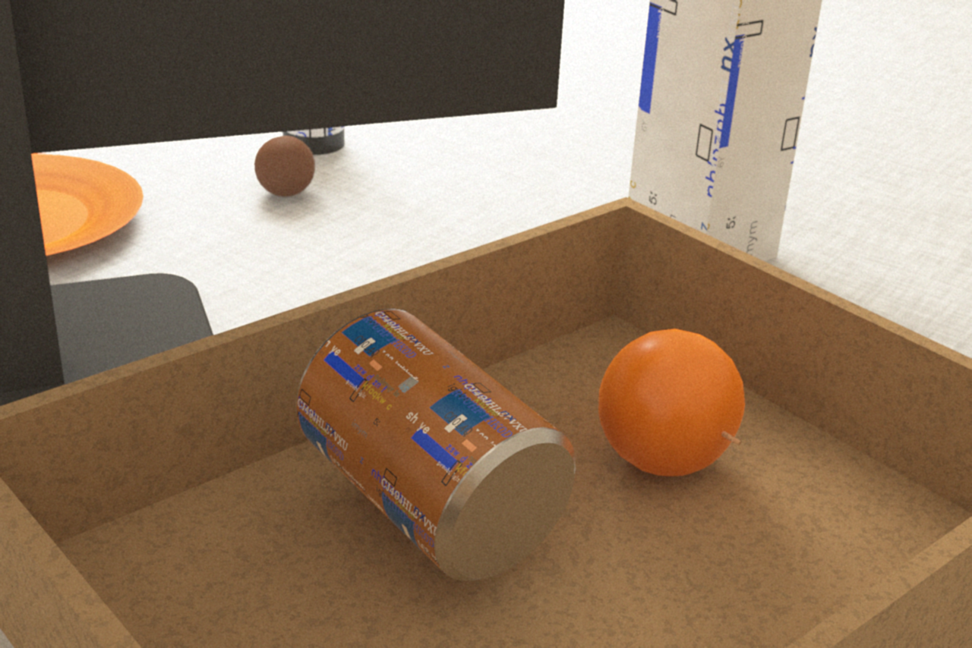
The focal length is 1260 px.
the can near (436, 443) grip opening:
7 cm
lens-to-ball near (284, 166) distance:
87 cm
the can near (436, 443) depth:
50 cm
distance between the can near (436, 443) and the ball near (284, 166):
42 cm
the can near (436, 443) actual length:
13 cm
